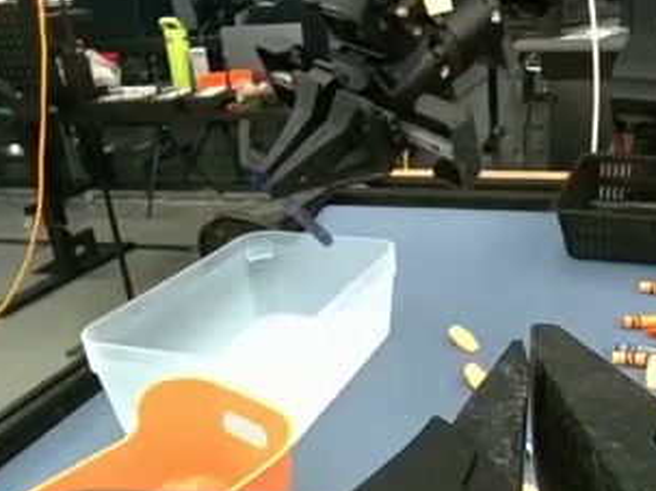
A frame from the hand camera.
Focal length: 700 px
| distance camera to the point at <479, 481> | 0.060 m |
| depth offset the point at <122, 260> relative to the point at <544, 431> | 2.960 m |
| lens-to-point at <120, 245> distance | 3.118 m |
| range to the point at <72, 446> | 0.433 m |
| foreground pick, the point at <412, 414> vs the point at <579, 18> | the point at <412, 414> |
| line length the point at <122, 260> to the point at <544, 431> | 3.079 m |
